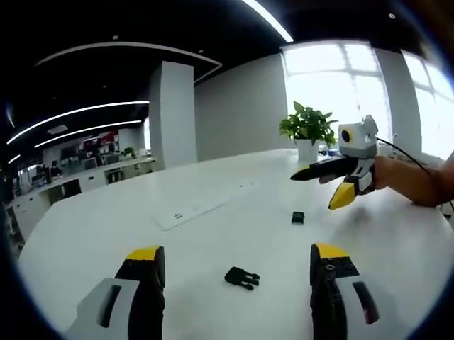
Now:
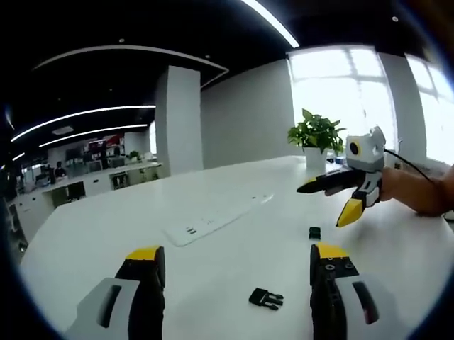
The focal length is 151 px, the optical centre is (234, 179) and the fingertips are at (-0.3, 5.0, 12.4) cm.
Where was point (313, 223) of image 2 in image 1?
[298, 209]
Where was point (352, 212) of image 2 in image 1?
[344, 195]
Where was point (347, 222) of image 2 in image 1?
[339, 204]
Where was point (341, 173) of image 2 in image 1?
[334, 160]
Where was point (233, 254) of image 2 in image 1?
[215, 236]
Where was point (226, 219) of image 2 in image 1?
[213, 205]
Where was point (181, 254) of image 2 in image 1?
[167, 238]
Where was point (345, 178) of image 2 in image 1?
[338, 165]
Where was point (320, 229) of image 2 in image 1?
[304, 214]
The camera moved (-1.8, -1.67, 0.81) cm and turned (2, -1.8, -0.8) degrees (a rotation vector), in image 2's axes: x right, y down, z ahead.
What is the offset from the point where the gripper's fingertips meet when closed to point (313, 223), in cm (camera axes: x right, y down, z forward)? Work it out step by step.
In image 1: (298, 209)
Lens distortion: too large to triangulate
Estimated depth: about 24.9 cm
Right of the camera: about 14.9 cm
Down from the camera: about 8.4 cm
From the fingertips = (right, down, depth) - fingertips = (14.9, 8.4, 24.9) - (-0.3, 5.0, 12.4) = (15.2, 3.4, 12.5) cm
Would closing now pinch that exact spot? no
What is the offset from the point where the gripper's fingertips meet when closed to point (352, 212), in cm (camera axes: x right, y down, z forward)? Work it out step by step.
In image 1: (344, 195)
Lens distortion: too large to triangulate
Estimated depth: about 15.0 cm
Right of the camera: about 15.6 cm
Down from the camera: about 4.3 cm
From the fingertips = (right, down, depth) - fingertips = (15.6, 4.3, 15.0) - (-0.3, 5.0, 12.4) = (15.9, -0.7, 2.6) cm
Would closing now pinch that exact spot? no
